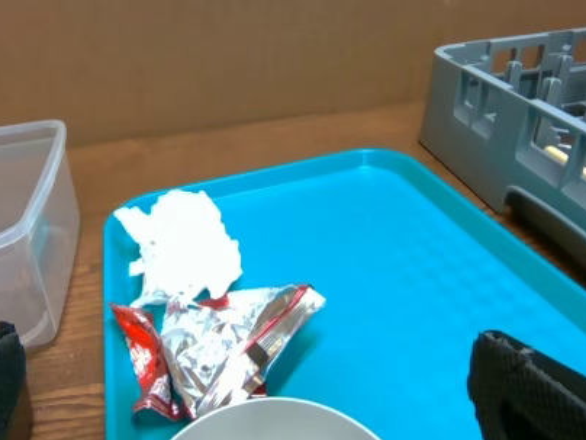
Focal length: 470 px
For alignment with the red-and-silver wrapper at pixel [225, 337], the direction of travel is left.
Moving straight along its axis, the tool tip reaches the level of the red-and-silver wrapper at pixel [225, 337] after 5 in.
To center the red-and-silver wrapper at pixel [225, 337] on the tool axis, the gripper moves 1 in left and 5 in down.
